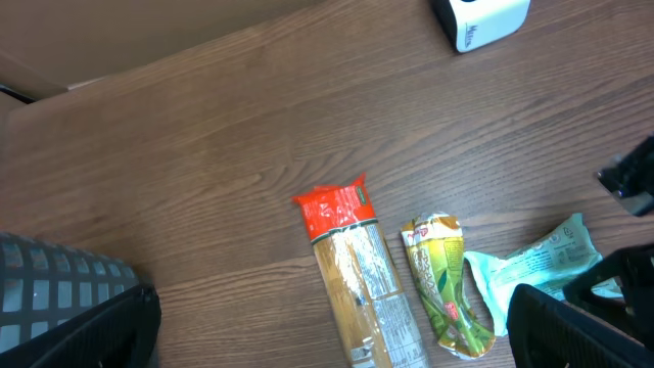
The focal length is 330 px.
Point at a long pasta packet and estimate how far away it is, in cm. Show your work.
Position in the image: (375, 321)
Edge pixels: (327, 292), (394, 269)
Size in the image = sqrt((394 - 327)**2 + (292 - 269)**2) = 71 px
Actual size ~ 7.9 cm
Distance from the camera = focal length * actual size / size in the image = 330 * 7.9 / 71 = 36.7 cm
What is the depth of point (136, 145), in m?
0.523
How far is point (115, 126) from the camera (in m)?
0.545
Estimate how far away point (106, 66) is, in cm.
62.2
